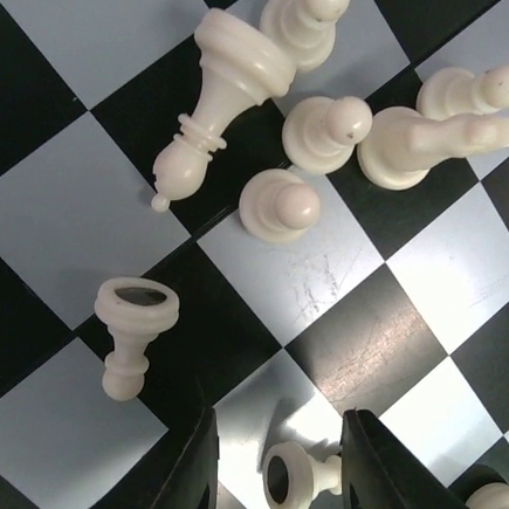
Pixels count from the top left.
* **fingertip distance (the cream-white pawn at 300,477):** 0.011 metres
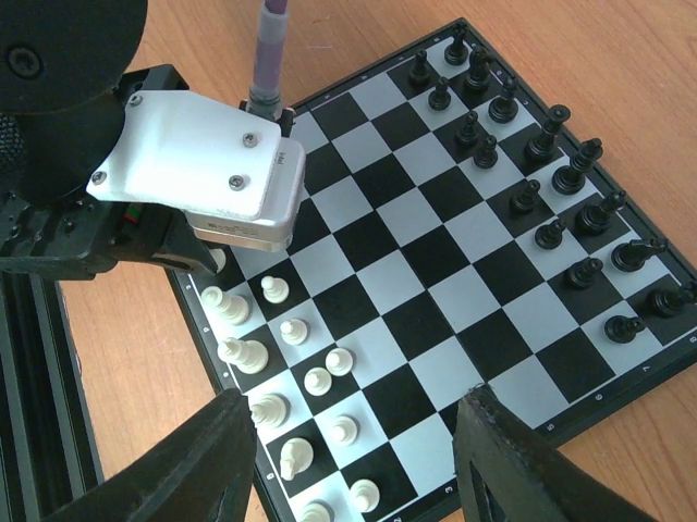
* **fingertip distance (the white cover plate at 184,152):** 0.112 metres
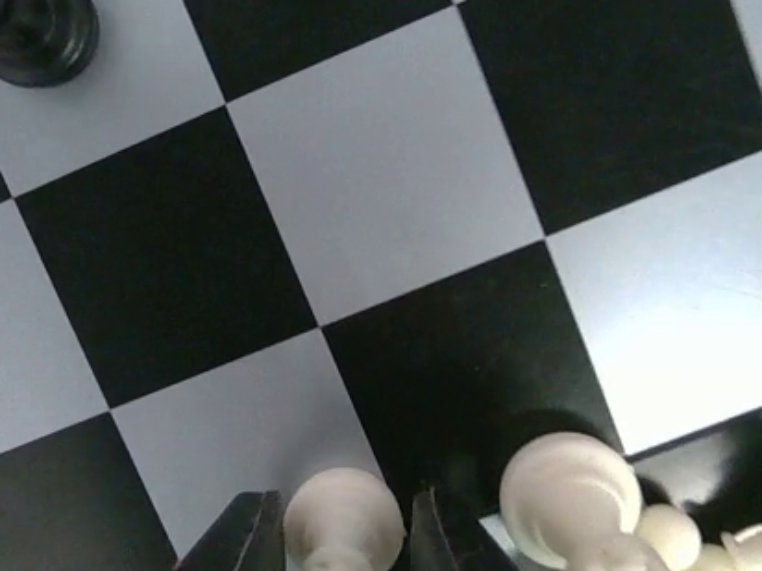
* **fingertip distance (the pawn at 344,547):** 0.008 metres
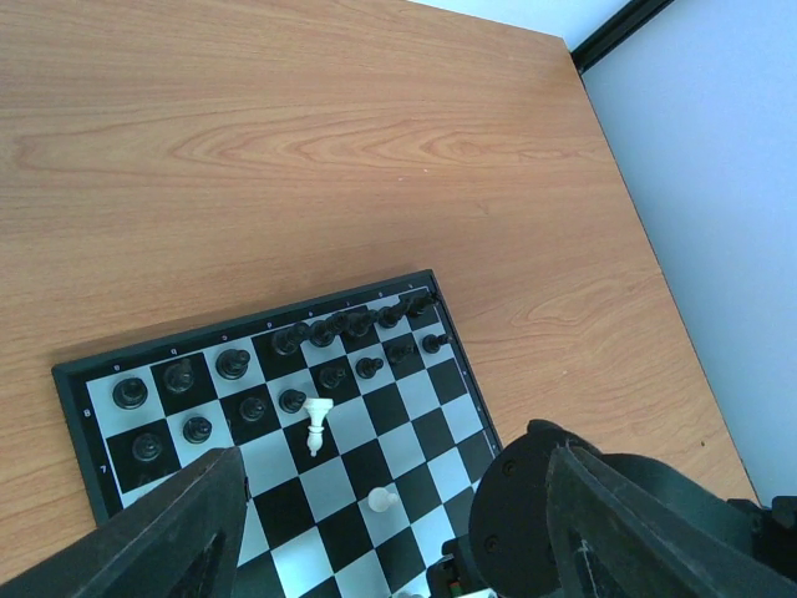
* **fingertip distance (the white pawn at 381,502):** 0.258 metres
